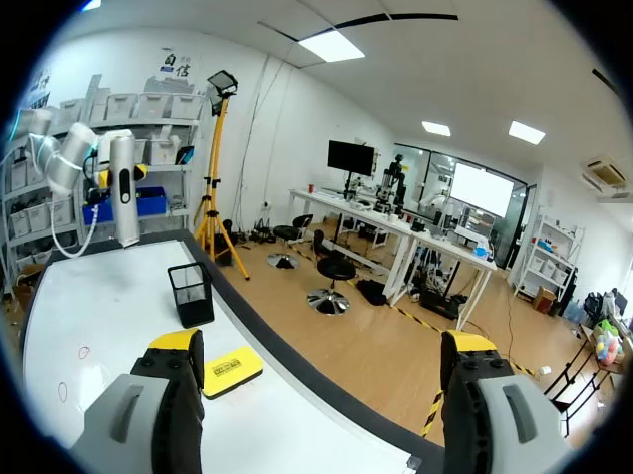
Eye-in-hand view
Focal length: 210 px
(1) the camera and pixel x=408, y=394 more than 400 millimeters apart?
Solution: Yes
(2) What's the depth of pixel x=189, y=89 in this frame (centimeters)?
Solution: 152.4 centimeters
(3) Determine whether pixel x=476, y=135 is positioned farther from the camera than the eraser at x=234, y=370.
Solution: Yes
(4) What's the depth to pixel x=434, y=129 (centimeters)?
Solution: 368.3 centimeters
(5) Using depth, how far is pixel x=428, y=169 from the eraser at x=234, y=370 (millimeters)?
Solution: 5916 millimeters
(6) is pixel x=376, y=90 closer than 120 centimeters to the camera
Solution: No
